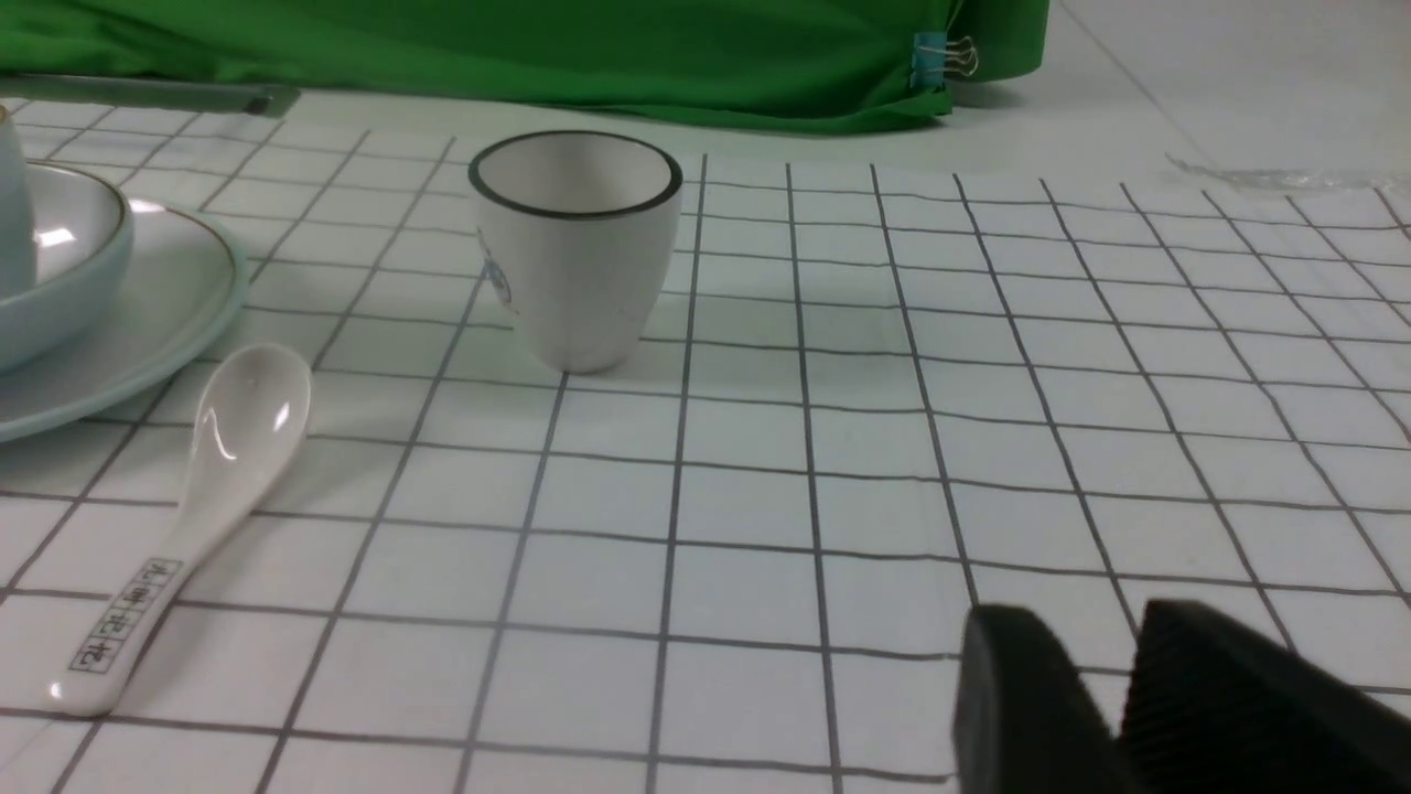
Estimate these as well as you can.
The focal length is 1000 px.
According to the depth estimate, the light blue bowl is 0.396 m from the camera.
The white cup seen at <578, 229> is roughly 0.068 m across.
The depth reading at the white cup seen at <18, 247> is 0.344 m.
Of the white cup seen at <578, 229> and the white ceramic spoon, the white ceramic spoon is less tall.
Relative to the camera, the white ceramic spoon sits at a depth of 0.339 m.
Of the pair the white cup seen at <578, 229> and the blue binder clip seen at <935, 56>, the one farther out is the blue binder clip.
